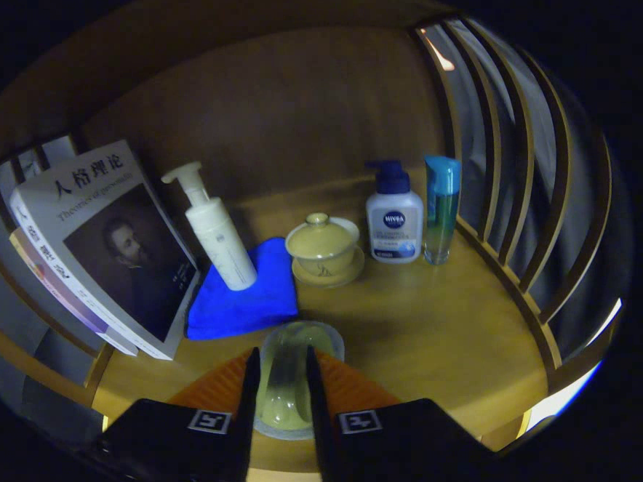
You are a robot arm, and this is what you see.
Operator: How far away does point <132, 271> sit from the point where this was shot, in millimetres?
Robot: Roughly 184 mm from the viewpoint.
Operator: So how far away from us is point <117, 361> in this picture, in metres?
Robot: Point <117, 361> sits about 0.191 m away.
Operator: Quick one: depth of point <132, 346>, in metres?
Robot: Roughly 0.201 m from the viewpoint.
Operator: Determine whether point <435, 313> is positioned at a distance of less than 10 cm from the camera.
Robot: no
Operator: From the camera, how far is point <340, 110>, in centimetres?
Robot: 23.8 cm, roughly.
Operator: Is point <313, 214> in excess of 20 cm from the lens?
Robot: yes
